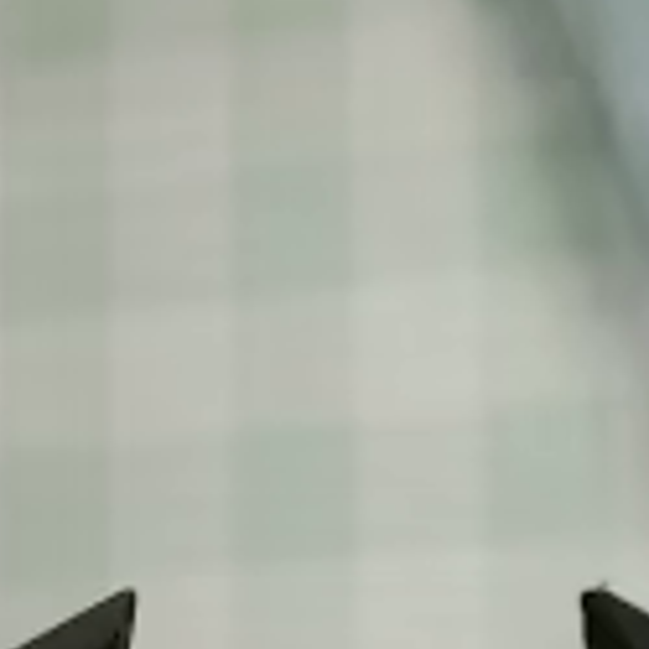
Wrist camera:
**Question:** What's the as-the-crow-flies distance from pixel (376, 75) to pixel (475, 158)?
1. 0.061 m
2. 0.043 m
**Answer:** 2

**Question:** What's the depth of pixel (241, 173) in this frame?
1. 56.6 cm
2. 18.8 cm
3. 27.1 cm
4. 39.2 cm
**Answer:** 4

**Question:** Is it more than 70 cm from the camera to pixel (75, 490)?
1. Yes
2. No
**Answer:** 2

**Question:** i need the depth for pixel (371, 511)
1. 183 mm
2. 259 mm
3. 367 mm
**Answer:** 3

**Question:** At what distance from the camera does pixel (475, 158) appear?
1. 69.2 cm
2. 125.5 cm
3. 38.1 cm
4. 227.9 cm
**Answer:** 3

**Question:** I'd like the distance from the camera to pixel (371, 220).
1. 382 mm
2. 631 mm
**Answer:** 1

